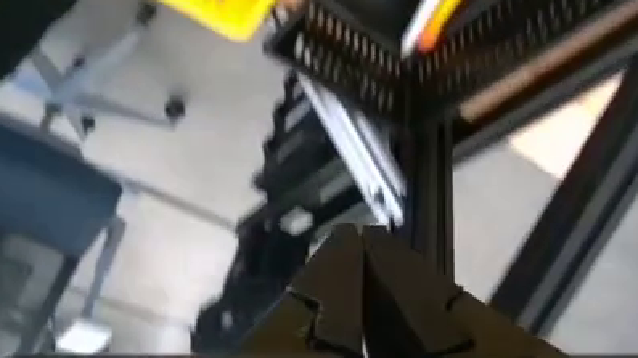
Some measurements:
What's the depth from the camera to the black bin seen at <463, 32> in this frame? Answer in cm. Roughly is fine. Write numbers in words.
Twenty-nine centimetres
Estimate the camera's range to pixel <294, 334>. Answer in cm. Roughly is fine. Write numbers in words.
Six centimetres
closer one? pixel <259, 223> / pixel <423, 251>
Pixel <423, 251>
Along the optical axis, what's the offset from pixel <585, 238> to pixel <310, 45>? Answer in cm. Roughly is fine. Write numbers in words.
Eleven centimetres
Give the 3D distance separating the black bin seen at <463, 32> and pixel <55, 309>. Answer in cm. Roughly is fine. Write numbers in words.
One hundred fifty-three centimetres
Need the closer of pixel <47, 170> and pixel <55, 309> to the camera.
Pixel <47, 170>
